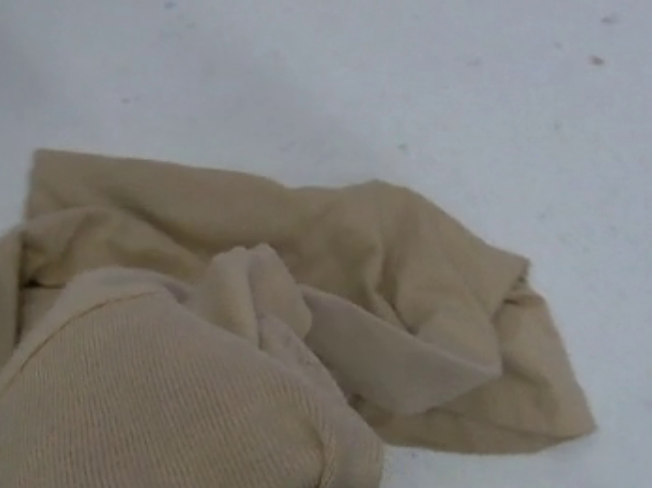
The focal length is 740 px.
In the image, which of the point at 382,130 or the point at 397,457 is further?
the point at 382,130

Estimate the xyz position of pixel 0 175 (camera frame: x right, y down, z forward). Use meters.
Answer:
(-0.182, -0.039, 0.403)

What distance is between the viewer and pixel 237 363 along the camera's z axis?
0.102 metres

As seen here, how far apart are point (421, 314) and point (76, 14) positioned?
0.262 meters

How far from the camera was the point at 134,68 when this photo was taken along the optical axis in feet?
1.401

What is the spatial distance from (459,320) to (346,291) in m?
0.057

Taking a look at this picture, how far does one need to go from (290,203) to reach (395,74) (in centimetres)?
10.9

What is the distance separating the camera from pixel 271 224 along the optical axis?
1.254 feet

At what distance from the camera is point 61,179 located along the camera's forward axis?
0.393m

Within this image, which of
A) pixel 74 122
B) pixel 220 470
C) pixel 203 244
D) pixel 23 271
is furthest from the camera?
pixel 74 122

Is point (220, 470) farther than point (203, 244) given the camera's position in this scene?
No

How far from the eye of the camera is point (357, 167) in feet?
1.400

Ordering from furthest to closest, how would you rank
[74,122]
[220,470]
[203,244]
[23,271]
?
[74,122], [203,244], [23,271], [220,470]

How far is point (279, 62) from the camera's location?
43.7 cm

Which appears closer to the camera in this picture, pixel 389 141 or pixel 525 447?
pixel 525 447

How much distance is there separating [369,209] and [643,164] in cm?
16.6

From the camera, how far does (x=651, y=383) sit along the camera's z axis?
1.362 ft

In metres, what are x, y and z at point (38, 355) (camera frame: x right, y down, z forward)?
(-0.043, 0.017, 0.106)

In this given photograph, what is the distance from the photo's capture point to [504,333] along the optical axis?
38.9 cm

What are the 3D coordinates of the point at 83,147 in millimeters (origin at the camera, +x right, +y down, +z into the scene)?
(-136, -55, 413)

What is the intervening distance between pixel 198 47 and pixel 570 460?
30.8 cm

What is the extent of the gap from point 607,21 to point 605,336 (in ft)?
0.605

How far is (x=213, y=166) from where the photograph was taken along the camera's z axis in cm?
41.8
